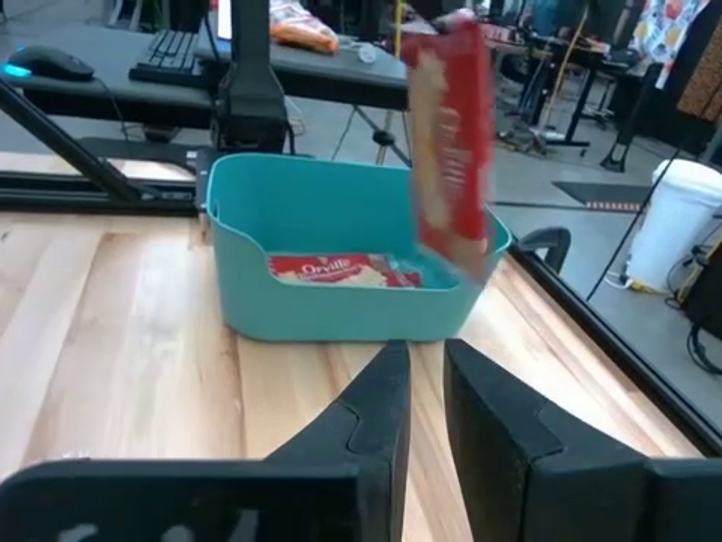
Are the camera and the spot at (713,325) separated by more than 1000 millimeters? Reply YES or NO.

YES

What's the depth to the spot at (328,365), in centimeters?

The spot at (328,365) lies at roughly 43.8 centimeters from the camera.

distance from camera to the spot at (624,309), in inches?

From where the picture was taken, the spot at (624,309) is about 87.3 inches away.

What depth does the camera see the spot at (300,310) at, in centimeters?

Relative to the camera, the spot at (300,310) sits at a depth of 42.4 centimeters.

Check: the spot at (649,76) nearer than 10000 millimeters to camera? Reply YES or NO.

YES

